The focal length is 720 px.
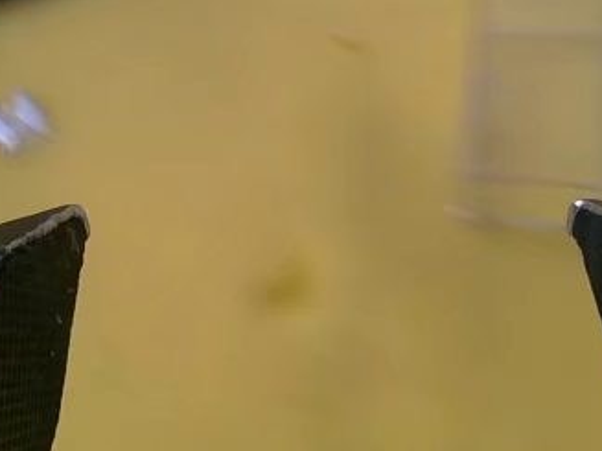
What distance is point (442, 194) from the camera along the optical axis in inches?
7.42

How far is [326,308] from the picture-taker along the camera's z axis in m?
0.181

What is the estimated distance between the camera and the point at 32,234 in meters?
0.082

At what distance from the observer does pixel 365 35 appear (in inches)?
8.63

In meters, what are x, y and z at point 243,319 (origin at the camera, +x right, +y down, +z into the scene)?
(-0.014, 0.023, 0.183)

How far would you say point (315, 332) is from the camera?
178 millimetres

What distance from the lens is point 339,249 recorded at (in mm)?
189

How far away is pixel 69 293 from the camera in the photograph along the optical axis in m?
0.096

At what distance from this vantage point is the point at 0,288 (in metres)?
0.071

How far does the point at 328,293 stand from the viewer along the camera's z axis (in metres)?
0.183
